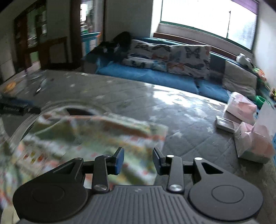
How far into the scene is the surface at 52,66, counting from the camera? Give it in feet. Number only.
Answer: 8.2
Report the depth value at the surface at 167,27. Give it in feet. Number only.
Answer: 6.4
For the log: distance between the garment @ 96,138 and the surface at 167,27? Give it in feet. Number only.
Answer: 8.4
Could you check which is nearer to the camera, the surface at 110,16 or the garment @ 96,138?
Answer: garment @ 96,138
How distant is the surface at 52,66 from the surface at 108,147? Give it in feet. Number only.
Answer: 11.0
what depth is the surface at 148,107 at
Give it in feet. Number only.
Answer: 1.2
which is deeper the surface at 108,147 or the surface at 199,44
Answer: surface at 199,44
